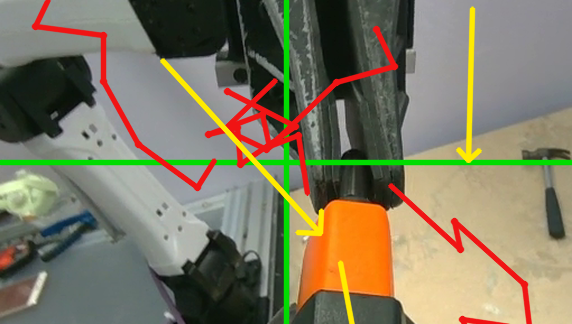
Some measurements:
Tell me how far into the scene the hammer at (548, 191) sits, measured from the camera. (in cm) 60.5 cm.
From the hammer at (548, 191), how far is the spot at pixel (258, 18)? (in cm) 56.6 cm.
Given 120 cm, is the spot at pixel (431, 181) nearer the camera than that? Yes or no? Yes.
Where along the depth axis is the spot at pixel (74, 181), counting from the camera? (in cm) 49.5 cm.
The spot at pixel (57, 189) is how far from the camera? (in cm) 102.7 cm.
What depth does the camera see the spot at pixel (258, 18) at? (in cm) 17.4 cm.
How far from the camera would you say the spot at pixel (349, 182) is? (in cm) 12.0 cm.
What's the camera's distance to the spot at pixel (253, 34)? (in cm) 17.8 cm.
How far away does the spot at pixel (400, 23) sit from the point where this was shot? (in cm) 17.5 cm.
